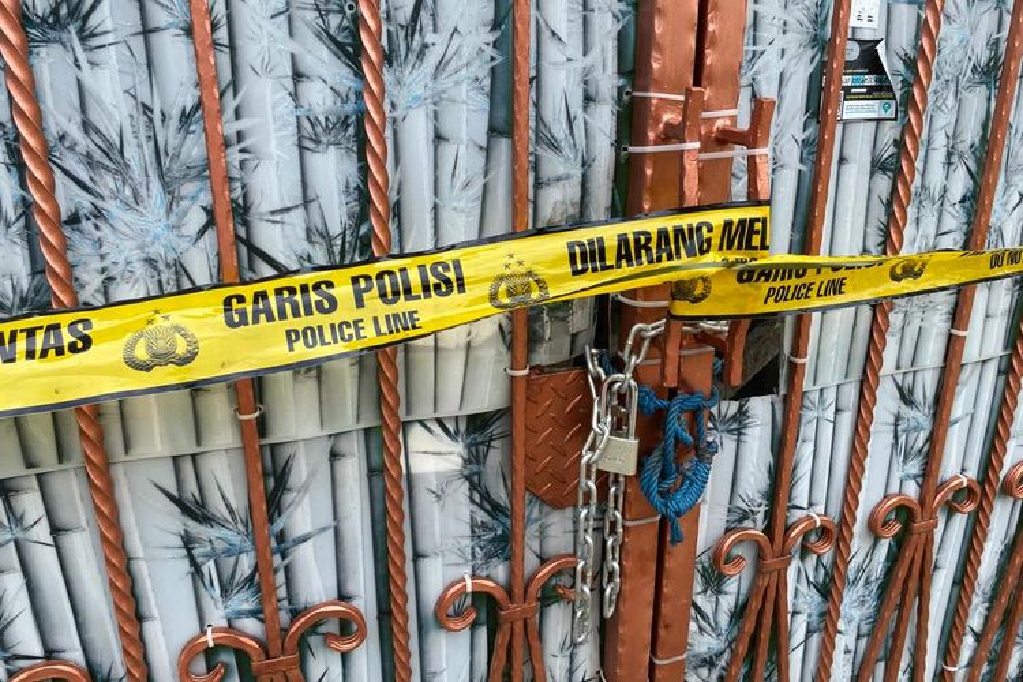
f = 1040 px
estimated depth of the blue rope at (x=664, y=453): 0.868 m
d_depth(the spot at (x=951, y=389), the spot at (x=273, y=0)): 0.287 m
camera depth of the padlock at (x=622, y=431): 0.880 m
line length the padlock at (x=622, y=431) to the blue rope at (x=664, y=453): 0.040 m
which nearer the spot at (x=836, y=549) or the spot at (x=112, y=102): The spot at (x=112, y=102)
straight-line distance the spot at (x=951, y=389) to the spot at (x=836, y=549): 0.195 m
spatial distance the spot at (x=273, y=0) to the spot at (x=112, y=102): 0.133 m
